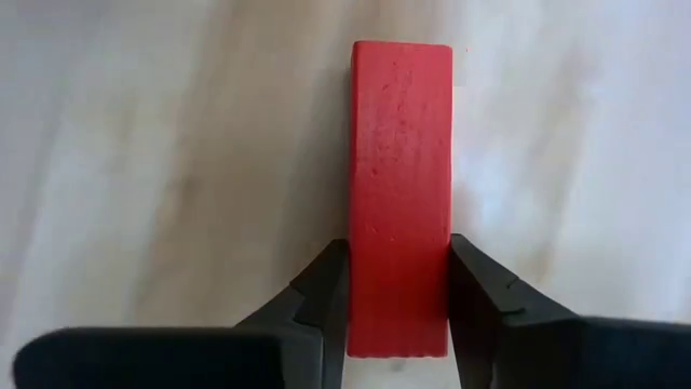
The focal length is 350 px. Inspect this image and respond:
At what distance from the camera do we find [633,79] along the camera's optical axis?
0.370 ft

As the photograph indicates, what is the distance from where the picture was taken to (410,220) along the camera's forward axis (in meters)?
0.10

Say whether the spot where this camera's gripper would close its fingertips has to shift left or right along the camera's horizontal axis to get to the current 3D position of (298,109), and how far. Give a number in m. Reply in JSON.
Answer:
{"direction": "left", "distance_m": 0.028}

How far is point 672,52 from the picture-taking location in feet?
0.37

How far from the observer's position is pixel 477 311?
0.232 ft

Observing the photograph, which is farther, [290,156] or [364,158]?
[290,156]

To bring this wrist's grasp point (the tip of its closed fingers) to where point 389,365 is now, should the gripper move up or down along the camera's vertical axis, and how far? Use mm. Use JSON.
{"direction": "down", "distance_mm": 37}

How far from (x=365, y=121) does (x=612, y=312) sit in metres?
0.10

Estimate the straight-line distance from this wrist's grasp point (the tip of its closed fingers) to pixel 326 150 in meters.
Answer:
0.04

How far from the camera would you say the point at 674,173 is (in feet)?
0.36

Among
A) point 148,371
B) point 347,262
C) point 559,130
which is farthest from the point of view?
point 559,130

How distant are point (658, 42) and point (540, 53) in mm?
37

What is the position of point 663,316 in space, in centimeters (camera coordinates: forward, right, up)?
(11.0, 9.9, -3.8)

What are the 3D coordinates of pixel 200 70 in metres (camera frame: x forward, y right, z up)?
(0.122, -0.052, 0.044)

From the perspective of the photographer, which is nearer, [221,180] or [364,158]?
[364,158]

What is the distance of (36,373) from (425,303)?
79 mm

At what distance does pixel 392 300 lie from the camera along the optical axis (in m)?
0.09

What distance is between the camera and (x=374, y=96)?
0.320ft

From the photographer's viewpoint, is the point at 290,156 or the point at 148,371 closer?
the point at 148,371

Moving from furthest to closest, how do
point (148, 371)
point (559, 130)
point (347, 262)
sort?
point (559, 130) → point (347, 262) → point (148, 371)

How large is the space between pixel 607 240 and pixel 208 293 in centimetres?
13.2

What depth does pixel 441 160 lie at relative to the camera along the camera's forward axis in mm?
97

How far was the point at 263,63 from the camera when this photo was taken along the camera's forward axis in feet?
0.40

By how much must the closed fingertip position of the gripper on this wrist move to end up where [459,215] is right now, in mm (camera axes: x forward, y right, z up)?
(6, 25, 12)

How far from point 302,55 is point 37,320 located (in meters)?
0.13

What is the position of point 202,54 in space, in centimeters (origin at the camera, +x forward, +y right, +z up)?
(12.2, -5.1, 4.9)
